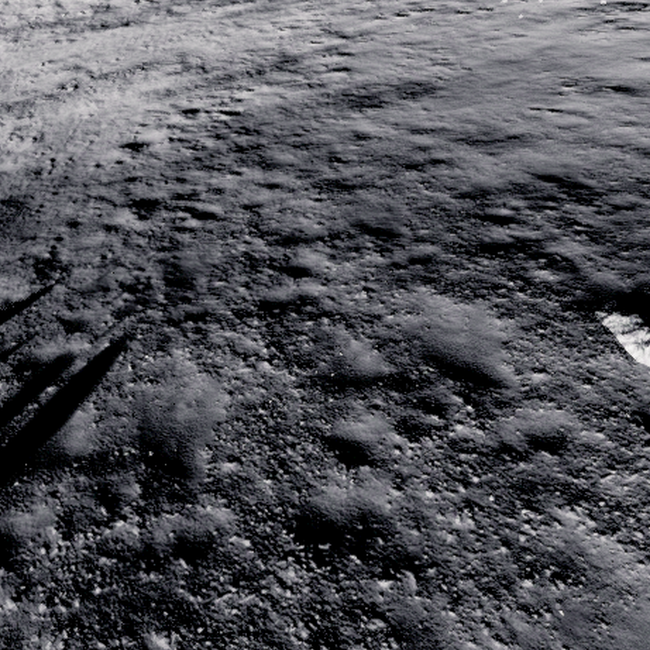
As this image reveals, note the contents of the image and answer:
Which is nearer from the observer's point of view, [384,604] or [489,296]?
[384,604]

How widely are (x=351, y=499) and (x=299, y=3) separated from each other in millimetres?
31155

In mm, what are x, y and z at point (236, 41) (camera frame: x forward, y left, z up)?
(24531, 4644, 14977)

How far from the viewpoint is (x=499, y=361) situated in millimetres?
6089

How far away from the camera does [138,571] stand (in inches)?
187

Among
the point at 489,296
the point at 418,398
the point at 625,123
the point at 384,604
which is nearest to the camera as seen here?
the point at 384,604

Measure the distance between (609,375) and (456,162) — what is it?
7.08m

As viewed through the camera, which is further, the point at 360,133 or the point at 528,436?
the point at 360,133

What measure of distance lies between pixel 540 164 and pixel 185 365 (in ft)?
29.1

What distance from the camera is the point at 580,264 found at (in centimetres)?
734

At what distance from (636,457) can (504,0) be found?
23.3 metres

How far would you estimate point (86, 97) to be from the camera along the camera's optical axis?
22624mm

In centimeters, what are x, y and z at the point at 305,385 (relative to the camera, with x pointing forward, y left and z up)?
(641, 27, -87)

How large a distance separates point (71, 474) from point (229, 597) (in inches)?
111

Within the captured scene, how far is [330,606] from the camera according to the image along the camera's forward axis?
13.7 ft

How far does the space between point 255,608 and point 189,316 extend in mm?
5011

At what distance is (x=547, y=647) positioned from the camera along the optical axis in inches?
144

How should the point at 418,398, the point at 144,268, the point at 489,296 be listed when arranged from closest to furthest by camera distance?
the point at 418,398, the point at 489,296, the point at 144,268

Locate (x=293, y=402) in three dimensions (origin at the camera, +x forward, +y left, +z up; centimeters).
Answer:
(621, 41, -107)

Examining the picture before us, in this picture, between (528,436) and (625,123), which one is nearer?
(528,436)

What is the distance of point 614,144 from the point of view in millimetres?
10361

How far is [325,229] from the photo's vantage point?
31.6ft

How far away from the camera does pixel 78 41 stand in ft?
104
